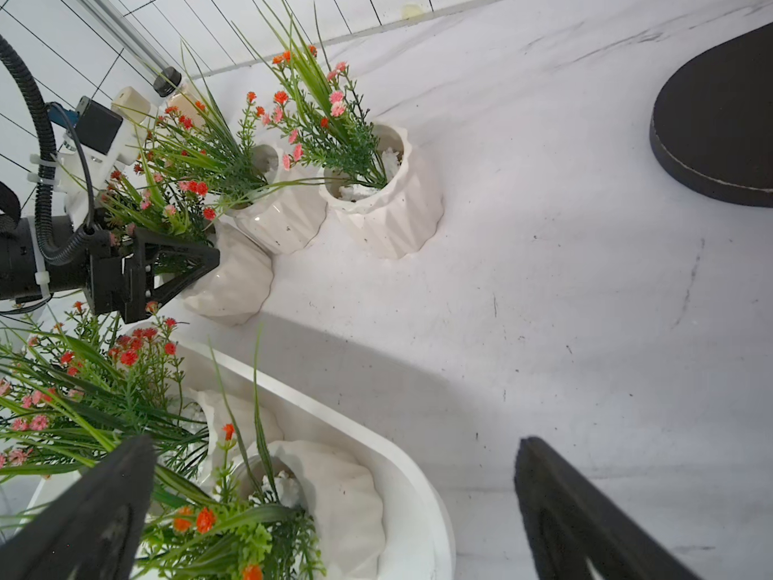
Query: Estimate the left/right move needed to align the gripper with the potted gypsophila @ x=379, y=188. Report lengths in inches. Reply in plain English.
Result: The horizontal offset in the image from the tool tip to the potted gypsophila @ x=379, y=188 is 1.4 in right.
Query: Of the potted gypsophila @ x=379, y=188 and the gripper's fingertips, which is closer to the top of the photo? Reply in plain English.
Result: The potted gypsophila @ x=379, y=188 is closer to the top edge than the gripper's fingertips.
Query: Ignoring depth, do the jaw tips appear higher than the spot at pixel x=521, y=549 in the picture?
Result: Yes.
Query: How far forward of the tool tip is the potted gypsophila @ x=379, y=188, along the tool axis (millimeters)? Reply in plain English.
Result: In the pointing direction, the distance still to close between the jaws and the potted gypsophila @ x=379, y=188 is 226 mm.
